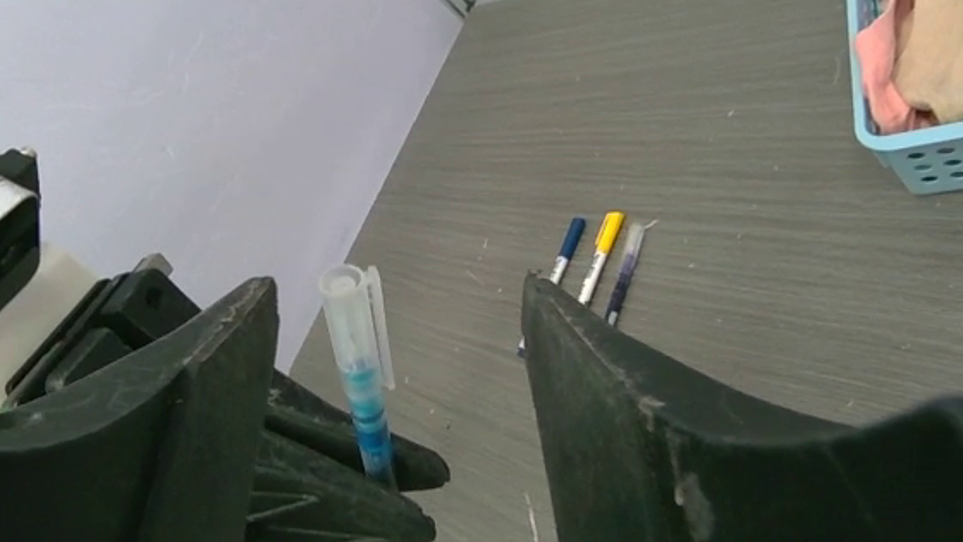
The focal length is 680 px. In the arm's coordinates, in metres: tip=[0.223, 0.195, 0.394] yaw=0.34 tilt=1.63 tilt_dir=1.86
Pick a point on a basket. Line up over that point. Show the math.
Basket: pixel (926, 155)
Where the gripper would land: below the picture
Error right in the picture: about 0.135 m
Error up in the picture: about 0.211 m
Picture right, in the arm's axes = (cos(yaw), sin(yaw)) = (cos(0.34), sin(0.34)) = (0.943, 0.333)
Picture up, in the arm's axes = (-sin(yaw), cos(yaw)) = (-0.333, 0.943)
Move = error right * picture right + error up * picture up = 0.135 * (0.943, 0.333) + 0.211 * (-0.333, 0.943) = (0.057, 0.244) m
Target = tip + move = (0.223, 0.195) + (0.057, 0.244) = (0.280, 0.439) m
Distance to move = sqrt(0.057^2 + 0.244^2) = 0.251 m
Lined up before the move (within 0.02 m)? 0.251 >= 0.02, so no
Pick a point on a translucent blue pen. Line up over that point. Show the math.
Translucent blue pen: pixel (349, 291)
Where the gripper would land: below the picture
Error right in the picture: about -0.015 m
Error up in the picture: about 0.006 m
Picture right, in the arm's axes = (cos(yaw), sin(yaw)) = (cos(0.34), sin(0.34)) = (0.943, 0.333)
Picture up, in the arm's axes = (-sin(yaw), cos(yaw)) = (-0.333, 0.943)
Move = error right * picture right + error up * picture up = -0.015 * (0.943, 0.333) + 0.006 * (-0.333, 0.943) = (-0.016, 0.001) m
Target = tip + move = (0.223, 0.195) + (-0.016, 0.001) = (0.207, 0.196) m
Distance to move = sqrt((-0.016)^2 + 0.001^2) = 0.016 m
Lined up before the move (within 0.02 m)? 0.016 < 0.02, so yes
